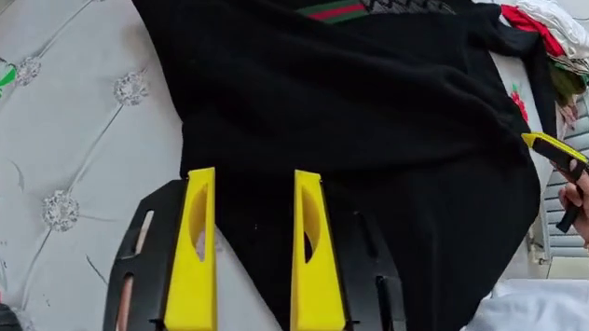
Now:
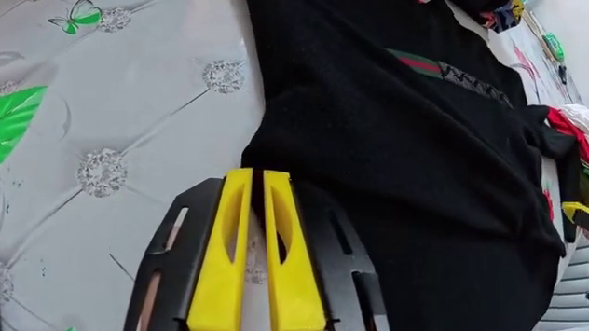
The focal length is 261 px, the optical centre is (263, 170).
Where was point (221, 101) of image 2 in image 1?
[136, 112]
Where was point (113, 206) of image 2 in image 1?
[78, 234]
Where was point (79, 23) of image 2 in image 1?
[1, 85]
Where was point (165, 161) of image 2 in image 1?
[105, 184]
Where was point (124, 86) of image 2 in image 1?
[53, 130]
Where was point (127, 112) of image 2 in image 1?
[62, 152]
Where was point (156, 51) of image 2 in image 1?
[69, 87]
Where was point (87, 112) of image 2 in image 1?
[32, 164]
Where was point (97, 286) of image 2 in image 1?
[88, 300]
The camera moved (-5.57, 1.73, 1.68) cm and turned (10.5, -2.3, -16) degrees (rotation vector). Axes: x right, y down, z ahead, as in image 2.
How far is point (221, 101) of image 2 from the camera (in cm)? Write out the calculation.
Match in image 1: (136, 112)
Lens distortion: too large to triangulate
Depth: about 20.2 cm
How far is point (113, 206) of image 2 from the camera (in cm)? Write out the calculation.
Match in image 1: (78, 234)
Lens distortion: too large to triangulate
Depth: about 15.8 cm
